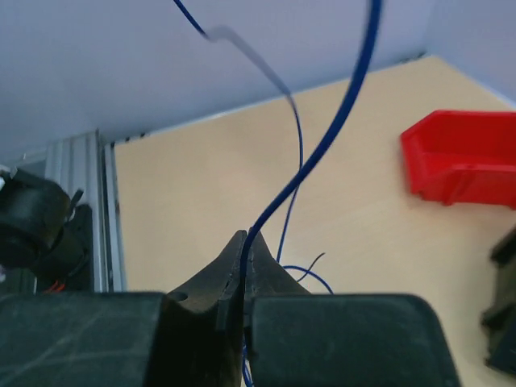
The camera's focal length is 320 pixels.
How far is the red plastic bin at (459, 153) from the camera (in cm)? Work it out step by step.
Physical size ≈ 12.9 cm
Edges: (458, 110), (458, 201)
Size in pixels = 201 − 110 = 91 px
Depth = focal length × physical size / size in pixels = 320 × 12.9 / 91 = 45.4 cm
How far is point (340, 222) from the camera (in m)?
0.436
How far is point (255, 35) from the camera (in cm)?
58.2
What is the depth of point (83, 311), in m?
0.033
